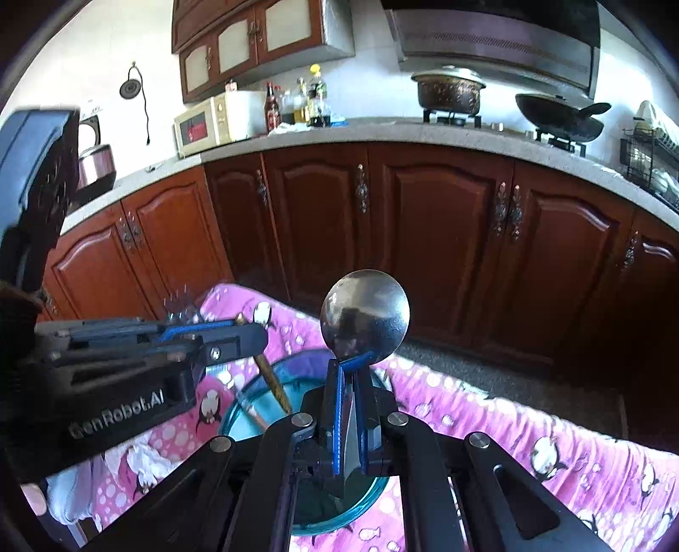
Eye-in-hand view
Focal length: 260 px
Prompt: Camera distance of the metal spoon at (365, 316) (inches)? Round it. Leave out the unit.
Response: 4

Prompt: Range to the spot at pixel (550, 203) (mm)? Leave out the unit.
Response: 473

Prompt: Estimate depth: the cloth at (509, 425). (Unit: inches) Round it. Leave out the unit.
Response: 8

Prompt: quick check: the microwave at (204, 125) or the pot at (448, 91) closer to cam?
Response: pot

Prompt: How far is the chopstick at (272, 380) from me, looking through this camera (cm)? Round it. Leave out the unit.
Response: 15

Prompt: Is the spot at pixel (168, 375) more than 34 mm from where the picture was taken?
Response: yes

